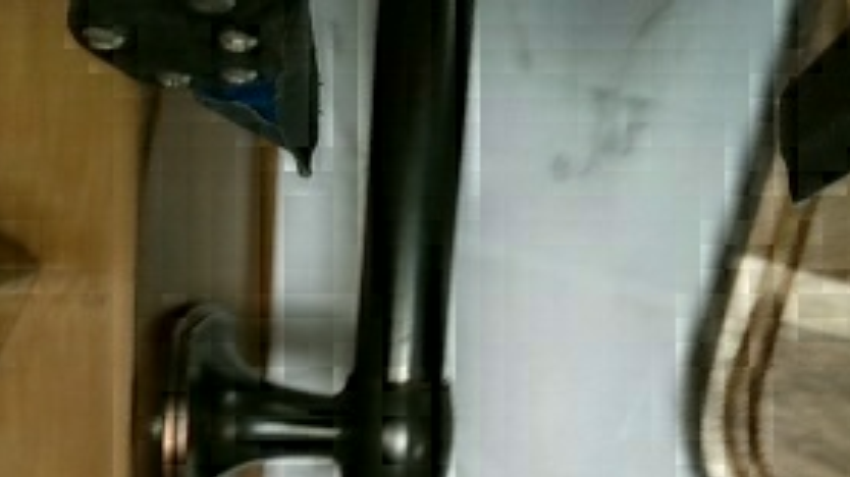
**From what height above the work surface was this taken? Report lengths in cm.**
28.8cm.

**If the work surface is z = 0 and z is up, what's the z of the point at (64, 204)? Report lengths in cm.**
12.5cm.

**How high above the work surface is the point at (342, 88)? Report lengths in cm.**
0.0cm.

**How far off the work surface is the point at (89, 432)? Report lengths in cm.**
12.4cm.

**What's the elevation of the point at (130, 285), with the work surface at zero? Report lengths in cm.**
12.4cm.

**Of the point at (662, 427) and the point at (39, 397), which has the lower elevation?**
The point at (662, 427).

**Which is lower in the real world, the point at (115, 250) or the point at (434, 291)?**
The point at (434, 291).

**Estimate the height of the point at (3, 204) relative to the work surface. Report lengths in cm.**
12.5cm.

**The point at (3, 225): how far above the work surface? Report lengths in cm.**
12.5cm.

